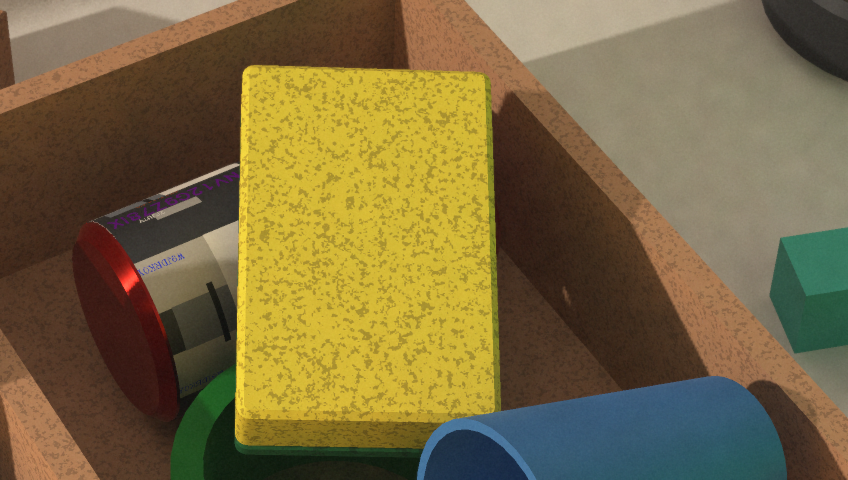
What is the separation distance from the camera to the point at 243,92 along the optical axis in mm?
760

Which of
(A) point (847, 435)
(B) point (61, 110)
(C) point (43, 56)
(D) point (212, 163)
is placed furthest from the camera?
(C) point (43, 56)

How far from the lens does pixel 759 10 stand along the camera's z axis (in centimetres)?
95.5

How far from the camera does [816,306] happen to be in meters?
0.826

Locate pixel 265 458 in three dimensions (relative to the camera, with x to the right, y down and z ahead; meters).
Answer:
(-0.048, 0.067, 0.790)

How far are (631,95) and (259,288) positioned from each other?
0.236 m

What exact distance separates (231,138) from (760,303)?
0.184m

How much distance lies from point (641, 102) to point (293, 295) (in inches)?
9.08

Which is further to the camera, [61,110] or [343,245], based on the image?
[61,110]

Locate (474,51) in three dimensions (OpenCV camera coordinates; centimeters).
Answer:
(1.6, -6.0, 82.6)

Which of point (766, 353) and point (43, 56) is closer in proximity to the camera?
point (766, 353)

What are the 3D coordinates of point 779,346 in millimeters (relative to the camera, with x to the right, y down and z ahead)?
(102, 31, 744)

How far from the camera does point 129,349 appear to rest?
2.584 feet

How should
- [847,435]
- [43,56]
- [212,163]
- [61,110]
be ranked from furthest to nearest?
1. [43,56]
2. [212,163]
3. [61,110]
4. [847,435]

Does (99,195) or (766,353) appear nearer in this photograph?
(766,353)

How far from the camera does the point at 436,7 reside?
0.839 m

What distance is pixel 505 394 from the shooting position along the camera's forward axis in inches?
32.37

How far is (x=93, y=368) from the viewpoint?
2.705 feet

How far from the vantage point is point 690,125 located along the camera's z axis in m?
0.912

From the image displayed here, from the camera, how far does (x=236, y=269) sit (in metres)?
0.774

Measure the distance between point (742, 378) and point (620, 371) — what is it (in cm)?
7.6

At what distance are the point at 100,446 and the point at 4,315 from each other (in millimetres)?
64

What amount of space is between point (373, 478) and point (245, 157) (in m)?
0.115
